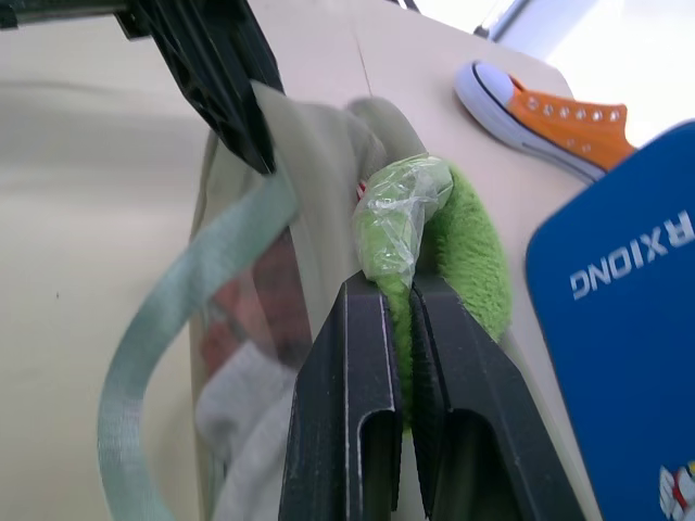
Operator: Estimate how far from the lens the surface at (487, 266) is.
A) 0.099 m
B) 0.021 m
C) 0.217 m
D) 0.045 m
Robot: A
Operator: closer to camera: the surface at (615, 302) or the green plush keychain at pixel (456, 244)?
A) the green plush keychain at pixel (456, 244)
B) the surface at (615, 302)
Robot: A
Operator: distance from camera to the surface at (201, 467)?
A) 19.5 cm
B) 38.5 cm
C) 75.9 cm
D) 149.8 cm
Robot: A
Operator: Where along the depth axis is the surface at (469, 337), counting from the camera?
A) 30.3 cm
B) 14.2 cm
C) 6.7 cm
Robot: C
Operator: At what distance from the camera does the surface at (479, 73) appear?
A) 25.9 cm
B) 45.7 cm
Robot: B
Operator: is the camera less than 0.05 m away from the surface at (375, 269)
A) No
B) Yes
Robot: A
